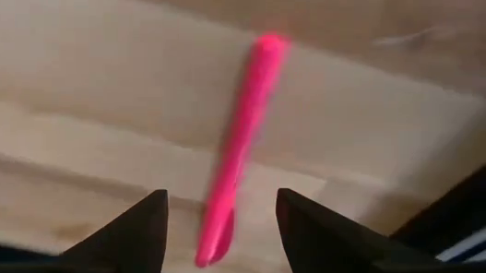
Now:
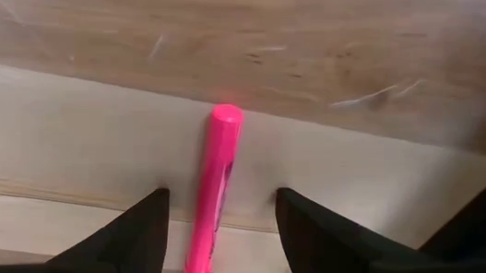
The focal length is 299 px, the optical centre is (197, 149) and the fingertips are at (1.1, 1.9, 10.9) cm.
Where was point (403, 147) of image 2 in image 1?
[436, 93]
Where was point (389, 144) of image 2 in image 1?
[423, 88]
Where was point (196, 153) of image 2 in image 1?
[235, 83]
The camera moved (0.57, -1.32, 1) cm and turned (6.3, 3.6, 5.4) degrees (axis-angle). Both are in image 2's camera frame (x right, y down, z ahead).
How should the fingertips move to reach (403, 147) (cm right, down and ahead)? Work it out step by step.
Same point in image 1: (436, 93)
Lens distortion: small
Without the rotation = (436, 93) rotated by (-6.3, -3.6, -5.4) degrees = (399, 108)
Shift in y = 108 - 147 = -39 px
Pixels from centre = 108 - 149 = -41 px
Depth = (focal length * move down - pixels from centre * move ahead) / shift = (299 * (-1.32) - (-41) * 1) / (-39) = (-394.68 - (-41)) / (-39) = -353.68 / (-39) = 9.1 cm
Right of the camera = (x - centre x) * depth / focal length = (403 - 197) * 9.1 / 299 = 6.3 cm
Down from the camera = (y - centre y) * depth / focal length = (147 - 149) * 9.1 / 299 = -0.1 cm
Offset = (right, down, depth) - fingertips = (6.3, -0.1, 9.1) - (1.1, 1.9, 10.9) = (5.2, -2.0, -1.8) cm
Between the fingers? no
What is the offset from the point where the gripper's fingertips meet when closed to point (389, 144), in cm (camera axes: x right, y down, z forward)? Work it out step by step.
Same point in image 1: (423, 88)
Lens distortion: small
Without the rotation = (423, 88) rotated by (-6.3, -3.6, -5.4) degrees = (386, 105)
Shift in y = 105 - 144 = -39 px
Pixels from centre = 105 - 149 = -44 px
Depth = (focal length * move down - pixels from centre * move ahead) / shift = (299 * (-1.32) - (-44) * 1) / (-39) = (-394.68 - (-44)) / (-39) = -350.68 / (-39) = 9.0 cm
Right of the camera = (x - centre x) * depth / focal length = (389 - 197) * 9.0 / 299 = 5.8 cm
Down from the camera = (y - centre y) * depth / focal length = (144 - 149) * 9.0 / 299 = -0.2 cm
Offset = (right, down, depth) - fingertips = (5.8, -0.2, 9.0) - (1.1, 1.9, 10.9) = (4.7, -2.1, -1.9) cm
Between the fingers? no
